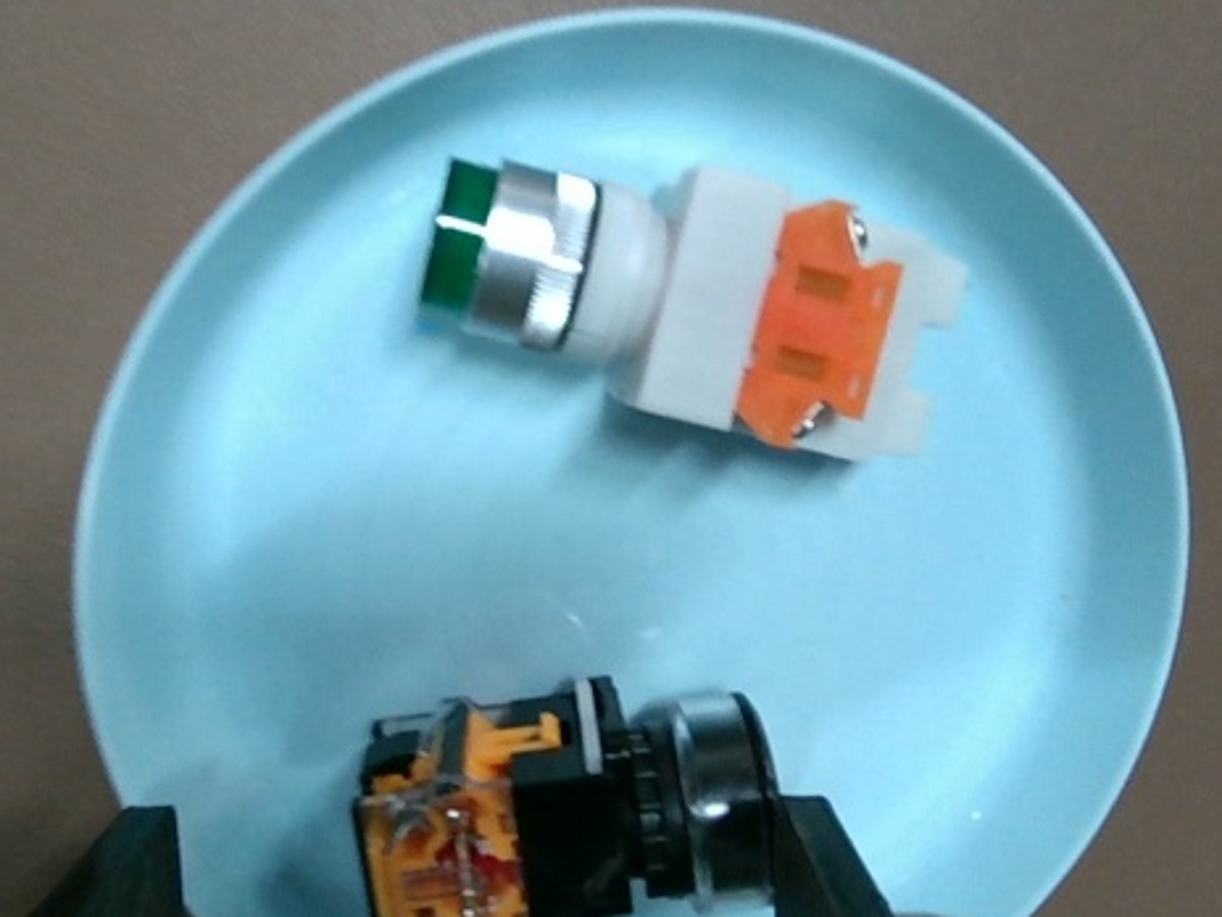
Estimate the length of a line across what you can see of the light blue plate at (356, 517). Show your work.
True span ≈ 18.2 cm
Edges: (80, 534), (1186, 534)
Span in the image = 1186 - 80 = 1106 px
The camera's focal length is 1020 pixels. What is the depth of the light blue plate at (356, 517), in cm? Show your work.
Distance from the camera = focal length * true span / span in the image = 1020 * 18.2 / 1106 = 16.8 cm
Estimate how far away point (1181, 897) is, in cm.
21.0
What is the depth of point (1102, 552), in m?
0.185
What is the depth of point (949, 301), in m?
0.160
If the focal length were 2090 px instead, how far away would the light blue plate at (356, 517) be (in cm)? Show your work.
Distance from the camera = focal length * true span / span in the image = 2090 * 18.2 / 1106 = 34.4 cm
